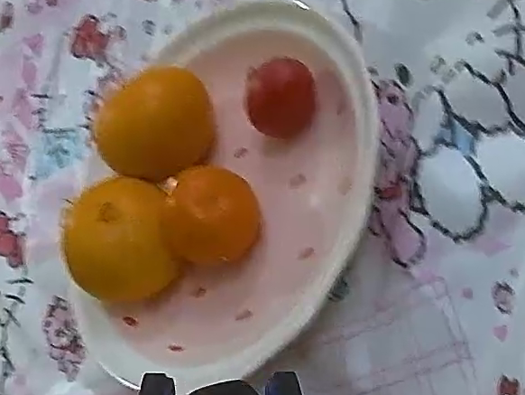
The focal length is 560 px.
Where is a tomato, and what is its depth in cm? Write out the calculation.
Pixel: (279, 87)
Edge pixels: (280, 58), (280, 138)
Size in pixels = 138 − 58 = 80 px
Physical size ≈ 3.7 cm
Distance from the camera = focal length × physical size ÷ size in pixels = 560 × 3.7 ÷ 80 = 25.9 cm
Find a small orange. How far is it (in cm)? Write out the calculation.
Pixel: (153, 127)
Edge pixels: (99, 152), (209, 97)
Size in pixels = √((209 − 99)² + (152 − 97)²) = 123 px
Physical size ≈ 6.3 cm
Distance from the camera = focal length × physical size ÷ size in pixels = 560 × 6.3 ÷ 123 = 28.7 cm
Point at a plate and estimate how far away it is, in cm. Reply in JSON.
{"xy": [229, 319], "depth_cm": 25.0}
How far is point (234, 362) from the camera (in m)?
0.21
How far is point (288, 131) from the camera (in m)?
0.25
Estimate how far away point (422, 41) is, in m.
0.21
